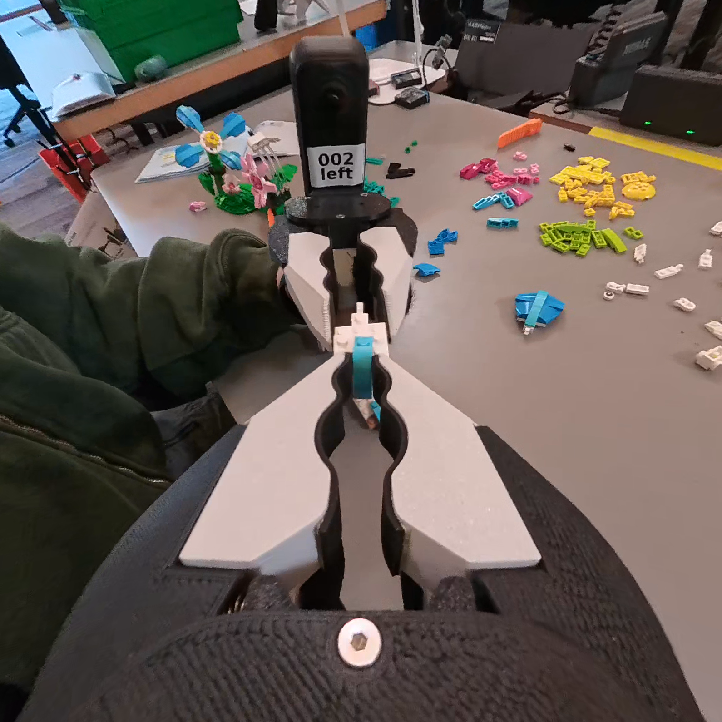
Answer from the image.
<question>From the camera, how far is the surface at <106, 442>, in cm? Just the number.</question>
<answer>30.1</answer>
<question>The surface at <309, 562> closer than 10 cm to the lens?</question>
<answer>Yes.</answer>
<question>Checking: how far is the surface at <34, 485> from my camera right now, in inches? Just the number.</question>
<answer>8.4</answer>
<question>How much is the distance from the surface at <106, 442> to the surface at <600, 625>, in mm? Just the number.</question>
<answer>352</answer>
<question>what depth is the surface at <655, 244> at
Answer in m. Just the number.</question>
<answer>0.366</answer>
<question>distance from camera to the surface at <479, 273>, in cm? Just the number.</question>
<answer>38.3</answer>
